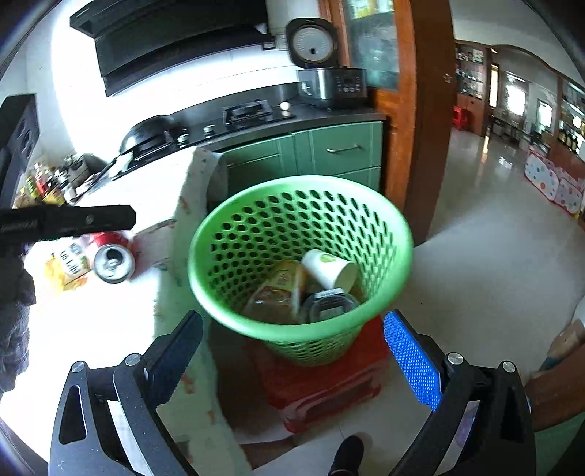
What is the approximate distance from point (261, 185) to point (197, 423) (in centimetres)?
33.9

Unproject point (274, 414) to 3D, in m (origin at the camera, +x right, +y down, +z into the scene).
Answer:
(-0.066, 0.636, 0.700)

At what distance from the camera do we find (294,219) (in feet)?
1.318

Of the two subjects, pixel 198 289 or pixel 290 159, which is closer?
pixel 198 289

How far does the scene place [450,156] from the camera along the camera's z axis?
2155mm

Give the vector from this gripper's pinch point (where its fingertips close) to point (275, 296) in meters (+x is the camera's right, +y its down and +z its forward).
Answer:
(-0.023, 0.026, 0.164)

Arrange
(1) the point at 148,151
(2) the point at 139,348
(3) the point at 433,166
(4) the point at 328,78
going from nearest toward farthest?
(2) the point at 139,348 < (4) the point at 328,78 < (1) the point at 148,151 < (3) the point at 433,166

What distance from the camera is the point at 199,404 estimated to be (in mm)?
178

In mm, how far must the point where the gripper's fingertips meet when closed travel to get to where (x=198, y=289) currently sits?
132

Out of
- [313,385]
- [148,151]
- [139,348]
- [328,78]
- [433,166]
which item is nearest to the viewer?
[139,348]

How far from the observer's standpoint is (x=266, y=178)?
0.795 m

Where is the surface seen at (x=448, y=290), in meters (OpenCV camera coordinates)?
(0.827, 0.218, 0.965)

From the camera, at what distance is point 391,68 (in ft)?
2.139

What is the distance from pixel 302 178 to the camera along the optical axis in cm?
35.6

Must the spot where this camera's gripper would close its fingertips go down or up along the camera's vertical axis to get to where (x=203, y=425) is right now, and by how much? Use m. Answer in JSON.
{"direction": "down", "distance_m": 0.137}

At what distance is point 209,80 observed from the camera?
867mm

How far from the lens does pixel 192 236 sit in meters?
0.351

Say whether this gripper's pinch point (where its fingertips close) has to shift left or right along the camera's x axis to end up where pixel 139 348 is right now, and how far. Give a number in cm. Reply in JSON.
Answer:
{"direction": "left", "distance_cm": 13.9}

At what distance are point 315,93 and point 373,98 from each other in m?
0.270

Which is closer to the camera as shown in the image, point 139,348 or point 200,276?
point 139,348

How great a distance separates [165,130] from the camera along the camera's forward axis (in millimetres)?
747

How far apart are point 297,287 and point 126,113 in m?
1.282

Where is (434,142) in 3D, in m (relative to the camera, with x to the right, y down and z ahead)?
(0.612, -0.458, 0.746)

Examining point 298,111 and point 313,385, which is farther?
point 298,111

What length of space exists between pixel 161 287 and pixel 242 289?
0.175m

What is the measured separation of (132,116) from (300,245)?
119.0 centimetres

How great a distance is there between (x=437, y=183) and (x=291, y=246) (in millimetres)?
935
